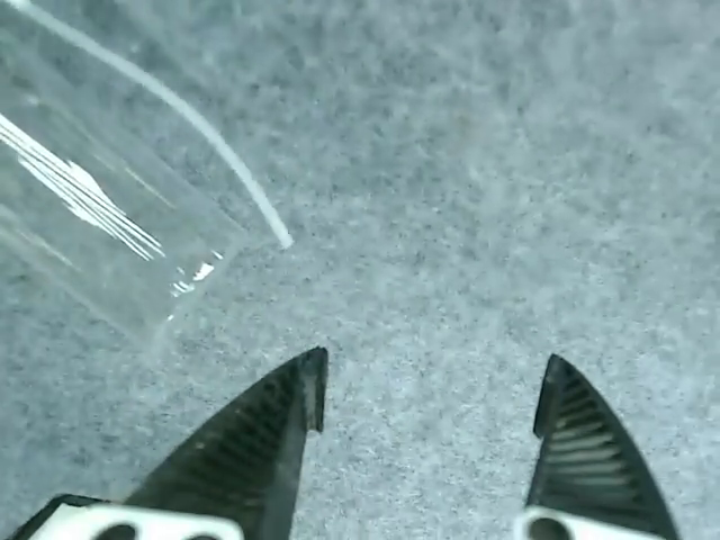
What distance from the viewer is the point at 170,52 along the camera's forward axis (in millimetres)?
140

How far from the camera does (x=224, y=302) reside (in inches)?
6.50

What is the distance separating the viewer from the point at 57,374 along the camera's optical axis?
170 millimetres

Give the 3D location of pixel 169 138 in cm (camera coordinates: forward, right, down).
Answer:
(14.7, -5.9, -3.8)

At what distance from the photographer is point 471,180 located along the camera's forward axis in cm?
15.4

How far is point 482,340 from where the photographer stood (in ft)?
0.568

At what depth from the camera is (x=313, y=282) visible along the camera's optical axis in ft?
0.539

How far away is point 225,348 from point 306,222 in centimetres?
5.2

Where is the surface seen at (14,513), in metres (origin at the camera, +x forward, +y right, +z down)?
(0.188, -0.134, 0.091)

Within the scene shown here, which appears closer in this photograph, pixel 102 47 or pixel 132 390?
pixel 102 47

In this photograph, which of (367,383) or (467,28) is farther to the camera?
(367,383)

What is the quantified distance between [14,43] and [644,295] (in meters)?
0.203

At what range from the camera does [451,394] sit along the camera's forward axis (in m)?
0.180

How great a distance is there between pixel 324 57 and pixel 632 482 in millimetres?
124

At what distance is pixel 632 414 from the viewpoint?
7.28 inches

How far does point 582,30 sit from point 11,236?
6.99 inches

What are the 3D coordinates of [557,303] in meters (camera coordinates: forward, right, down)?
(0.169, 0.062, 0.011)

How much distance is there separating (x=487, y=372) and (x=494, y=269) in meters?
0.038

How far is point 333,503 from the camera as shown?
0.194m

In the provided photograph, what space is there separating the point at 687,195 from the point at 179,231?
0.158m

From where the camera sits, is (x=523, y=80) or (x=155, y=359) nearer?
(x=523, y=80)
